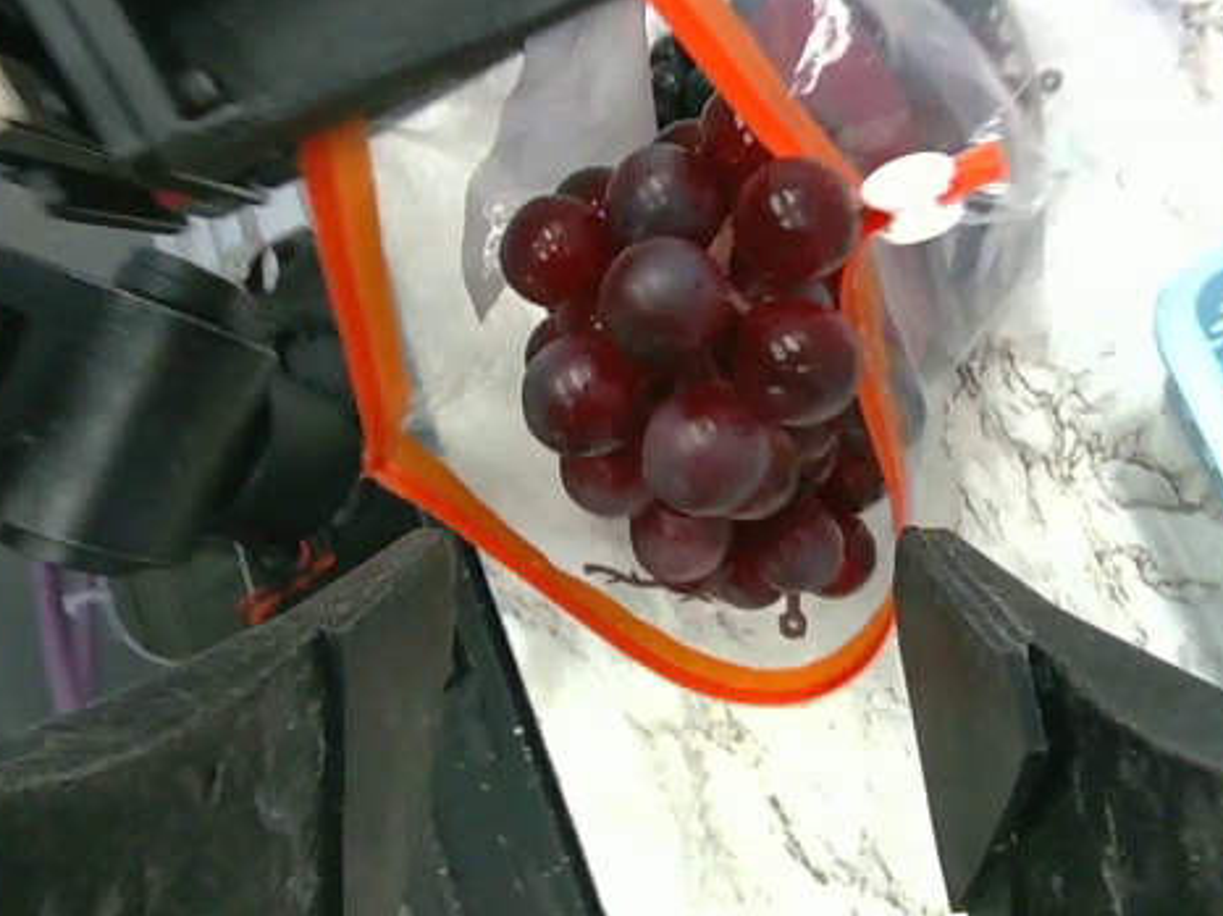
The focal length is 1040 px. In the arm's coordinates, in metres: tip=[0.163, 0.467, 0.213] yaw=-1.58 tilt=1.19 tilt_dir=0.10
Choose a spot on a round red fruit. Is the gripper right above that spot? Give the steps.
Round red fruit: at (707, 442)
Going straight down, the gripper lands at: (777, 605)
Gap right in the picture ~ 0.003 m
Gap up in the picture ~ 0.018 m
Picture right, in the arm's axes = (cos(yaw), sin(yaw)) = (cos(-1.58), sin(-1.58)) = (-0.009, -1.000)
Picture up, in the arm's axes = (-sin(yaw), cos(yaw)) = (1.000, -0.009)
Move = gap right * picture right + gap up * picture up = 0.003 * (-0.009, -1.000) + 0.018 * (1.000, -0.009) = (0.018, -0.003) m
Target = tip + move = (0.163, 0.467) + (0.018, -0.003) = (0.181, 0.464) m
Distance to move = sqrt(0.018**2 + (-0.003)**2) = 0.018 m
Lined up (within 0.02 m)? 0.018 < 0.02, so yes
